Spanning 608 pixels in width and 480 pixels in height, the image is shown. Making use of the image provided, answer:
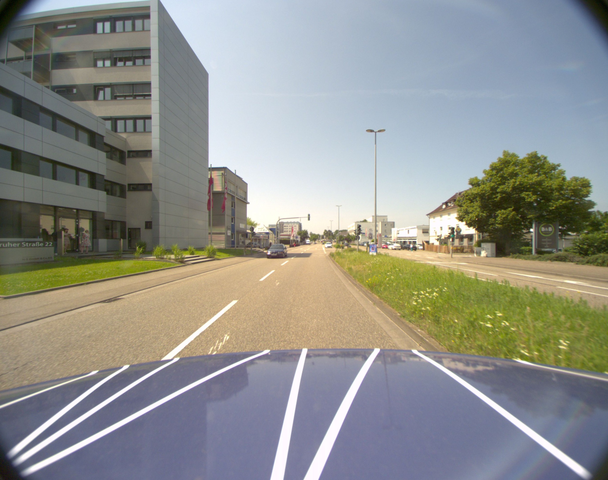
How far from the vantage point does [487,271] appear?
12.9 meters

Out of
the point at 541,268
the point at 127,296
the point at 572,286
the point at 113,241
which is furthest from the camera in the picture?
the point at 113,241

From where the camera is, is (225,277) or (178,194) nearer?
(225,277)

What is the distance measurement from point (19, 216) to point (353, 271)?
20.1 m

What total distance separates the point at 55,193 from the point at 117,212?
5608 millimetres

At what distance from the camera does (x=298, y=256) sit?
76.4 ft

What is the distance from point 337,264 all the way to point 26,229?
1942cm

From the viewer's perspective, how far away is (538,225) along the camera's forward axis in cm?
1856

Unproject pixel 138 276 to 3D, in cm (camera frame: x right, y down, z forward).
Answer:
(-747, 153, 954)

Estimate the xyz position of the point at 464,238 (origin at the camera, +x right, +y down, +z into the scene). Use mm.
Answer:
(32596, -720, 43761)

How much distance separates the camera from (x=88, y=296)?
661 cm

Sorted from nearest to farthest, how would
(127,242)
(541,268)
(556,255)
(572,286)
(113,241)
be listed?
(572,286)
(541,268)
(556,255)
(113,241)
(127,242)

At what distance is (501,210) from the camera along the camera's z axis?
73.3ft

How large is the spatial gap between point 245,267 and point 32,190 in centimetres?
1406

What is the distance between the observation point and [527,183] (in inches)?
741

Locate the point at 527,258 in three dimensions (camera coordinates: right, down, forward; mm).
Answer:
(19459, 1387, 18704)

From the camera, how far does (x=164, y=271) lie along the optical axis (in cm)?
1113

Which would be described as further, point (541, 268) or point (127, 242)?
point (127, 242)

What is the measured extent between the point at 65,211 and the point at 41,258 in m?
10.7

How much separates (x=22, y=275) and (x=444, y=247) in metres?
50.9

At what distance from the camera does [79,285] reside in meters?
7.65

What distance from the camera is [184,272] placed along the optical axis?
449 inches

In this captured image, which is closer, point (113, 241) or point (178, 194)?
point (113, 241)
